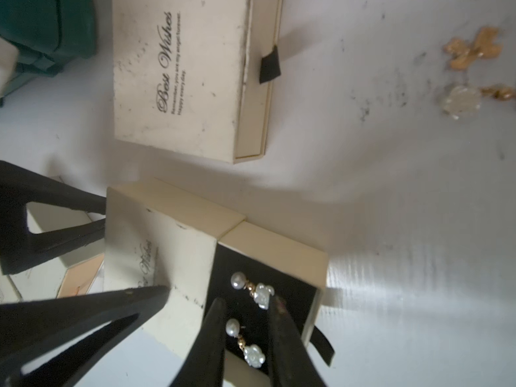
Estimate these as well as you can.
(1) to point at the earrings at (x=233, y=328) how must the gripper move in left right and up down
Solution: left by 0.4 cm and down by 1.6 cm
(2) find the forward offset of the open jewelry box at (x=161, y=262) from the fingertips along the tool axis
Solution: 3.0 cm
(3) Need the vertical delta between the gripper's pointing axis and the pulled-out drawer at (x=284, y=255) in end-effector coordinates.
Solution: up by 1.2 cm
(4) The pulled-out drawer at (x=284, y=255), left or right of the fingertips, and how much?
Solution: right by 2.1 cm
